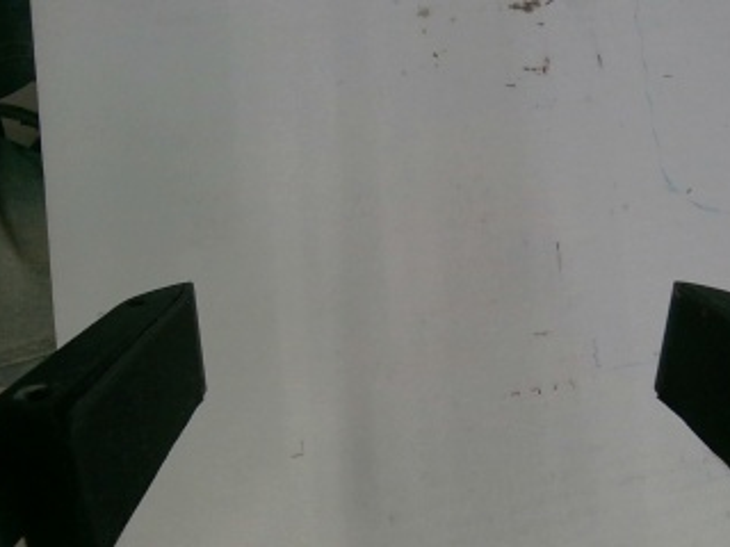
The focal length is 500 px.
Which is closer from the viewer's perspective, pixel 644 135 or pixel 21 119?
pixel 644 135

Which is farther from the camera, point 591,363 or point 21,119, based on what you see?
point 21,119

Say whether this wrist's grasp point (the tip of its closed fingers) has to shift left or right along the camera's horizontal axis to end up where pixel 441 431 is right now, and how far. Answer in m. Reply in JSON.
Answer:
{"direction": "right", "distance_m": 0.023}

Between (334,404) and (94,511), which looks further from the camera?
(334,404)

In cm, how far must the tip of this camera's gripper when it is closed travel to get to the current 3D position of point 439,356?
13.3

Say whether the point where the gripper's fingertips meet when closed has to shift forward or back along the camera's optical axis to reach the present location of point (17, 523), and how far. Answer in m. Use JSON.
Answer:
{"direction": "back", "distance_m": 0.051}

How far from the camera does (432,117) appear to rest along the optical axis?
9.65 inches

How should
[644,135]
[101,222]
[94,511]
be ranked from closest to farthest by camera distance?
[94,511] → [101,222] → [644,135]

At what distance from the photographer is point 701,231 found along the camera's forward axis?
0.253 metres

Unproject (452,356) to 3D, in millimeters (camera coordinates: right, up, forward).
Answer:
(43, -40, 239)

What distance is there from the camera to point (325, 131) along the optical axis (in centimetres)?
24.0

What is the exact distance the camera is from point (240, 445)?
22.9 cm

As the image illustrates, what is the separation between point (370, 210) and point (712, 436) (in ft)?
0.581

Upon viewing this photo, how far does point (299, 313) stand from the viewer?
235 millimetres

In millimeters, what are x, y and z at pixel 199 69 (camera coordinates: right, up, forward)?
(-78, 97, 238)

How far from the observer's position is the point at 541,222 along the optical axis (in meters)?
0.246

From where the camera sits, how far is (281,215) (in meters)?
0.236

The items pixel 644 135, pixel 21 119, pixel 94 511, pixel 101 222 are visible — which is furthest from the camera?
pixel 21 119

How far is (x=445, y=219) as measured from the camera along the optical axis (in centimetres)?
24.3

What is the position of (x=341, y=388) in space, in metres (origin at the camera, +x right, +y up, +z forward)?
(-0.011, -0.054, 0.234)

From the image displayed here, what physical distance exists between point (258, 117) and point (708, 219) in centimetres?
23.7

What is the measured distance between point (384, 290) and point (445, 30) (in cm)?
13.5

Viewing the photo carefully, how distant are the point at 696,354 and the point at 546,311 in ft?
0.531

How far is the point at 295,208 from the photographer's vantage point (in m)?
0.237

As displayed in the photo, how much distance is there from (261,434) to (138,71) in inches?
7.03

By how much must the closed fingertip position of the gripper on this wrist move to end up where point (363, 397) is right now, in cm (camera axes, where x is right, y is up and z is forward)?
(-1.4, -5.2, 12.3)

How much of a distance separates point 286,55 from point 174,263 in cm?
11.3
